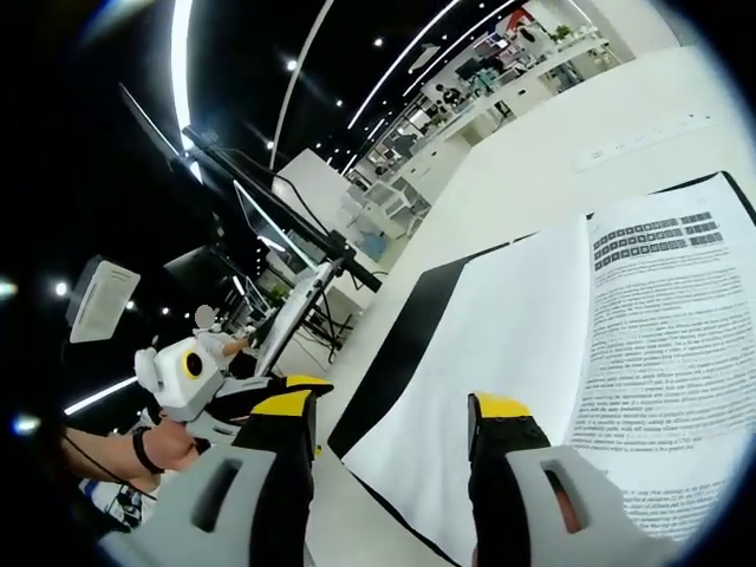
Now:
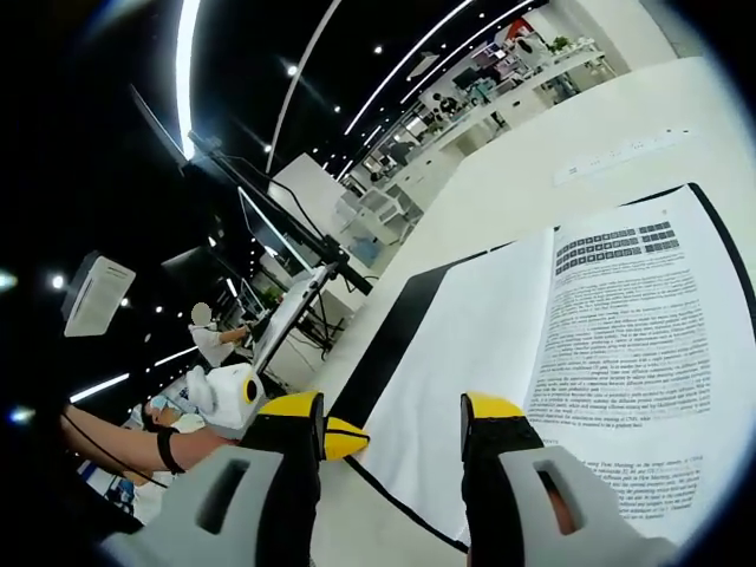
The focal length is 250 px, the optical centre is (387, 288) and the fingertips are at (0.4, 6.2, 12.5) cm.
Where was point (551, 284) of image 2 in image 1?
[591, 281]
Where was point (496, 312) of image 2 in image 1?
[528, 313]
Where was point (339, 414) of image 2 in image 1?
[349, 424]
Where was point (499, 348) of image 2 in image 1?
[535, 356]
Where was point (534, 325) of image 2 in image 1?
[575, 330]
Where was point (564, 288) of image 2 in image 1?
[607, 287]
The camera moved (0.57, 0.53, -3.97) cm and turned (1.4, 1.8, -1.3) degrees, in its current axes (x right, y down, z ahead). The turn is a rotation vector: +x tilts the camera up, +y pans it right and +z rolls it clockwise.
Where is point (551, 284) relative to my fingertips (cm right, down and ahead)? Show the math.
Match in image 1: (591, 281)
Lens distortion: too large to triangulate
Depth by eye ≈ 19.1 cm
Right of the camera ≈ 14.8 cm
Down from the camera ≈ -0.4 cm
From the fingertips = (right, down, depth) − fingertips = (14.8, -0.4, 19.1) − (0.4, 6.2, 12.5) = (14.4, -6.6, 6.6) cm
Is that point where the fingertips would close? no
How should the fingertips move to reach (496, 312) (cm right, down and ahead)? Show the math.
Match in image 1: (528, 313)
Lens distortion: too large to triangulate
Depth by eye ≈ 22.9 cm
Right of the camera ≈ 10.8 cm
Down from the camera ≈ 2.3 cm
From the fingertips = (right, down, depth) − fingertips = (10.8, 2.3, 22.9) − (0.4, 6.2, 12.5) = (10.4, -3.9, 10.4) cm
Is that point where the fingertips would close? no
